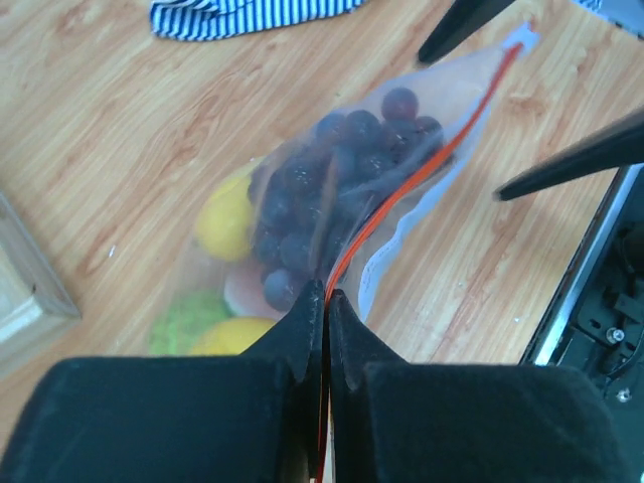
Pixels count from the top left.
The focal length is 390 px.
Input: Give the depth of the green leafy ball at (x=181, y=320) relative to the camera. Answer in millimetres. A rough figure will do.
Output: 335
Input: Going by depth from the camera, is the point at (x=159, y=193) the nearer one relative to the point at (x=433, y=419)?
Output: No.
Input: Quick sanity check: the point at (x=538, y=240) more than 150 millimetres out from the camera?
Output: Yes.
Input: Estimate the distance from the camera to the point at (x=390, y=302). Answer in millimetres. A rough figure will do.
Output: 351
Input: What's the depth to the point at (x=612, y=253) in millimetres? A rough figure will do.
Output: 369
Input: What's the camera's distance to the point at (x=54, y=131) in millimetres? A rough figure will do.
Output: 373
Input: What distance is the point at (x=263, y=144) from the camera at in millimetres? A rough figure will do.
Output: 382
